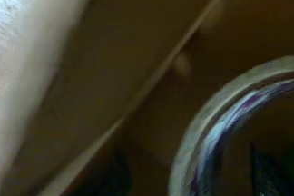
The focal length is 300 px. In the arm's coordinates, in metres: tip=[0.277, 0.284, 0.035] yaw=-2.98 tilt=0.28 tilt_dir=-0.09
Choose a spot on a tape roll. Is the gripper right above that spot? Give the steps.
Tape roll: at (267, 77)
Spot straight below the gripper: (218, 99)
Error right in the picture ≈ 0.021 m
Error up in the picture ≈ 0.014 m
Picture right, in the arm's axes = (cos(yaw), sin(yaw)) = (cos(-2.98), sin(-2.98)) = (-0.987, -0.161)
Picture up, in the arm's axes = (-sin(yaw), cos(yaw)) = (0.161, -0.987)
Move = error right * picture right + error up * picture up = 0.021 * (-0.987, -0.161) + 0.014 * (0.161, -0.987) = (-0.018, -0.017) m
Target = tip + move = (0.277, 0.284) + (-0.018, -0.017) = (0.259, 0.267) m
Length of the move = sqrt((-0.018)^2 + (-0.017)^2) = 0.025 m
Lined up (within 0.02 m)? 0.025 >= 0.02, so no
